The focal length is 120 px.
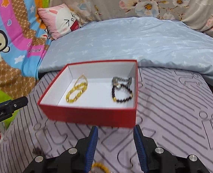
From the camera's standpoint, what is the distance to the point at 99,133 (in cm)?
23.2

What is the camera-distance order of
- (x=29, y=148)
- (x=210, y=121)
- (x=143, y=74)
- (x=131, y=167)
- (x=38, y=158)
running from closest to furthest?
(x=38, y=158) < (x=131, y=167) < (x=210, y=121) < (x=29, y=148) < (x=143, y=74)

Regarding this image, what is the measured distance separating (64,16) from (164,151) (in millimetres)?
1117

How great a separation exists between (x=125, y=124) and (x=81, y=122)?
99mm

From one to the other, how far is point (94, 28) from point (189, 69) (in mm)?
782

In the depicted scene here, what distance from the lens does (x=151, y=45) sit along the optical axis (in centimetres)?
47.6

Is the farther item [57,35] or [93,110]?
[57,35]

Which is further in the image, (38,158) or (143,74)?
(143,74)

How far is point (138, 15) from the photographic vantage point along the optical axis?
3.070ft

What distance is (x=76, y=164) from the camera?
2.49 inches

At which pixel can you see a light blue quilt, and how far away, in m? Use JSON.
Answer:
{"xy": [143, 44], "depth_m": 0.490}

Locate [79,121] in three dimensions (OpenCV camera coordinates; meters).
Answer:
(-0.062, 0.076, 0.247)

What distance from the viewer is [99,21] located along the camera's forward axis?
98.8 cm

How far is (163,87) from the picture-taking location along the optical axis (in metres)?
0.305

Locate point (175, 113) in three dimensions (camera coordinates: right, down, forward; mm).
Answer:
(161, 60, 233)

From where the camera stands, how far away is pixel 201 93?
10.37 inches

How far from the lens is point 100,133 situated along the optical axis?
0.232 meters

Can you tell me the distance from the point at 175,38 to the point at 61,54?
0.624 metres
